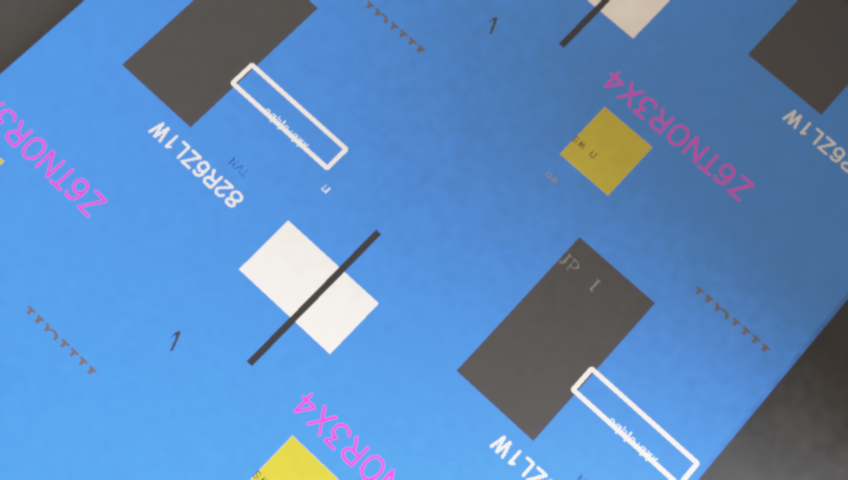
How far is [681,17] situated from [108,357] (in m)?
0.136

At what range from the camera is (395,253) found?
0.764ft

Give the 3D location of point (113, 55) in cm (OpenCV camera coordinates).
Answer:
(-6.3, -3.8, 24.1)

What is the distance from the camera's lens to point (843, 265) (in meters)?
0.238

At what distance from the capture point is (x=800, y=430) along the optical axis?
242 mm

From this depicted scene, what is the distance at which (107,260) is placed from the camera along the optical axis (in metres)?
0.229

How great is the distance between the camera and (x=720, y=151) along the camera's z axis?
0.797ft

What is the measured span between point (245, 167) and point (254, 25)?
3.1cm

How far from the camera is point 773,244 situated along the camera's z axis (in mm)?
238

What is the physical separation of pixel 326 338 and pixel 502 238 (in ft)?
0.131

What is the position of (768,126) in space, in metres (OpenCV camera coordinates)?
(0.071, -0.023, 0.245)

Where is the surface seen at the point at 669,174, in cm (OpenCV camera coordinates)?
(5.0, -1.3, 24.1)

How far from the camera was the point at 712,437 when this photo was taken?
22.7 cm

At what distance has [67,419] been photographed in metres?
0.221

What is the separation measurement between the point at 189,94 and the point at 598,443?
107 millimetres

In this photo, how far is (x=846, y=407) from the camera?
244 millimetres

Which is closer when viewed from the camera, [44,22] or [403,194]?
[403,194]

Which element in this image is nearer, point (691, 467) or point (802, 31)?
point (691, 467)

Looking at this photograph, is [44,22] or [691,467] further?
[44,22]

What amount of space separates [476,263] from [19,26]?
0.371 feet

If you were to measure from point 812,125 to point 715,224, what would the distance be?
0.101ft
